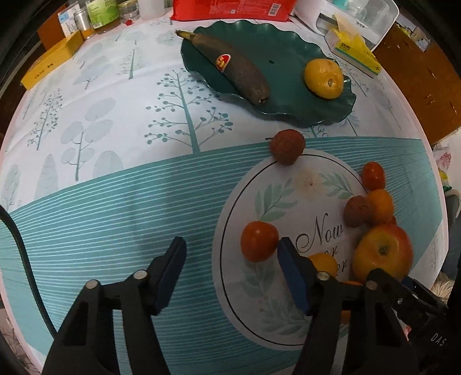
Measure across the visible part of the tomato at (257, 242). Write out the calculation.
Real size ≈ 3.0 cm
Opposite edges: (251, 262), (265, 222)
Size in the image = sqrt((265 - 251)^2 + (262 - 222)^2) = 42 px
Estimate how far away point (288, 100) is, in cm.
17.1
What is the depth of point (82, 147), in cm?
13.6
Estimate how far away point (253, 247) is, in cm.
11.6
